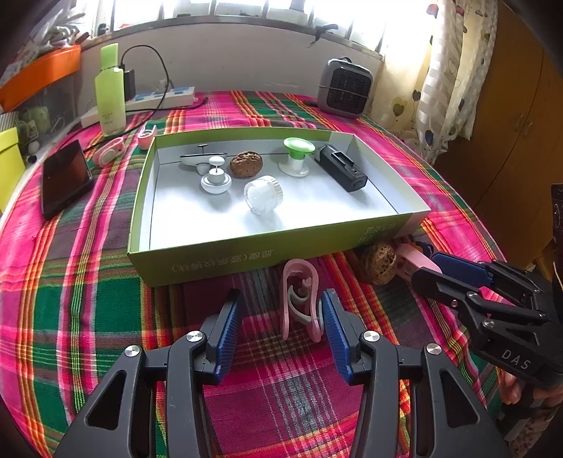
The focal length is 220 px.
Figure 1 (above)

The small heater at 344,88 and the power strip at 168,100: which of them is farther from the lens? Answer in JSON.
{"value": "small heater"}
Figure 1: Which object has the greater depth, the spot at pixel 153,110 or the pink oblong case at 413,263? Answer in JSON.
{"value": "spot at pixel 153,110"}
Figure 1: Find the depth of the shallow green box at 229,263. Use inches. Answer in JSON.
{"value_in": 4.8}
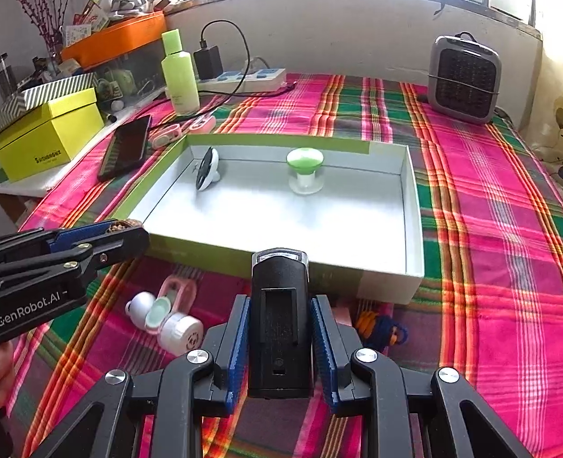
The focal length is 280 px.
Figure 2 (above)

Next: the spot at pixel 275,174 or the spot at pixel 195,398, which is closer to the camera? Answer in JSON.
{"value": "spot at pixel 195,398"}
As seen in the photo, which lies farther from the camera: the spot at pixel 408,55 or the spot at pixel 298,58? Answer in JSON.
{"value": "spot at pixel 298,58"}
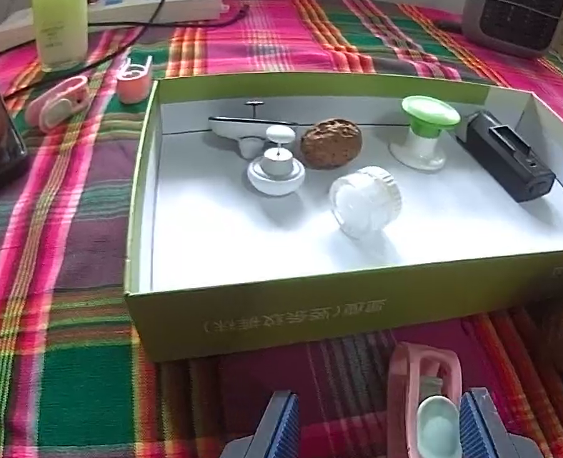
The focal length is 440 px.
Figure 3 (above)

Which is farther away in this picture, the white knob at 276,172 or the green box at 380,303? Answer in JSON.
{"value": "white knob"}
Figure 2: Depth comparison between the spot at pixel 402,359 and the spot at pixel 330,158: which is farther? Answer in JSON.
{"value": "spot at pixel 330,158"}
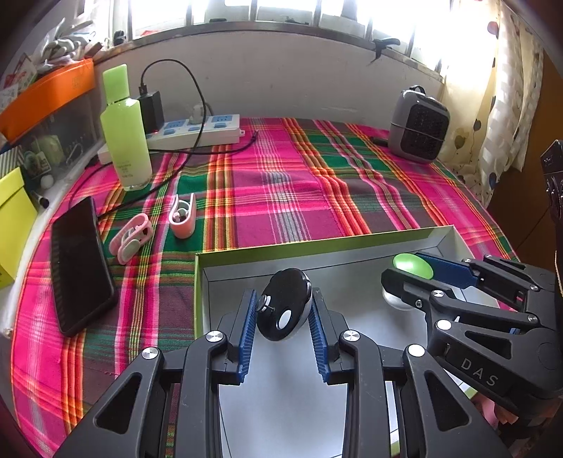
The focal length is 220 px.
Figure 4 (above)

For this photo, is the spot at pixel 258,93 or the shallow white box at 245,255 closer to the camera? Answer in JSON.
{"value": "shallow white box at 245,255"}
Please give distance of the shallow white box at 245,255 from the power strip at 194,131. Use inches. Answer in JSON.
{"value_in": 9.5}
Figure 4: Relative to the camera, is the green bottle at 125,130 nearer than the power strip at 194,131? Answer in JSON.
{"value": true}
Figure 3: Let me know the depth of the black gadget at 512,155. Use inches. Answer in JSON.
{"value_in": 8.5}
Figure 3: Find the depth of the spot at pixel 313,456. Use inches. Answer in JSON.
{"value_in": 4.8}
